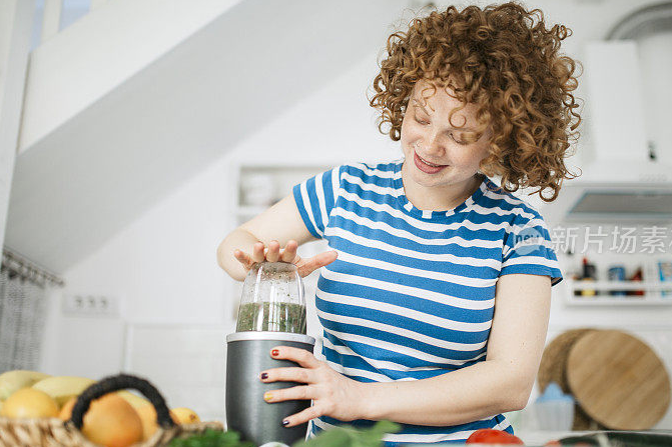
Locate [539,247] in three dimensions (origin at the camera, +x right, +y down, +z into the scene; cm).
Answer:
(34, 4, 104)

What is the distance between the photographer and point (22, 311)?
7.38ft

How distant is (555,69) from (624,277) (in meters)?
2.34

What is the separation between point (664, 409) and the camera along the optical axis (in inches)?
103

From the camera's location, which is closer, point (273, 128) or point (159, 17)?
point (159, 17)

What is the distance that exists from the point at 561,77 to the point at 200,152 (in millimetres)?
2162

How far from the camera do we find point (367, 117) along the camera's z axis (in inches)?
130

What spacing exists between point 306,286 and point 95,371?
1.07m

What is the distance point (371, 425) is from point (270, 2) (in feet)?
5.71

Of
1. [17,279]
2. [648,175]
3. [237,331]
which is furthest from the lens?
[648,175]

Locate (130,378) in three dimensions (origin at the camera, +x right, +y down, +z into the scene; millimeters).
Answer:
(-205, 155, 609)

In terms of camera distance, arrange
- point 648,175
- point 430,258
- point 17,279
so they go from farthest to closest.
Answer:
point 648,175 > point 17,279 > point 430,258

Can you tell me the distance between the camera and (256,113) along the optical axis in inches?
121

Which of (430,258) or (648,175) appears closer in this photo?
(430,258)

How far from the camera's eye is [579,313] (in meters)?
3.02

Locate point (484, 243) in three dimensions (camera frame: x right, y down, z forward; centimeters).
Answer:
(26, 3, 107)

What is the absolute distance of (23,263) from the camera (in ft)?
7.30

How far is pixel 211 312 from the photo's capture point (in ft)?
9.80

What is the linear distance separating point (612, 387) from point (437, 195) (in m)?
1.96

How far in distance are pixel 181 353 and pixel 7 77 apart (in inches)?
66.4

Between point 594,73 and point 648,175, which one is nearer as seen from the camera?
point 648,175

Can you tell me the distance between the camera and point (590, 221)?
123 inches

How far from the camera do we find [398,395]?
817mm
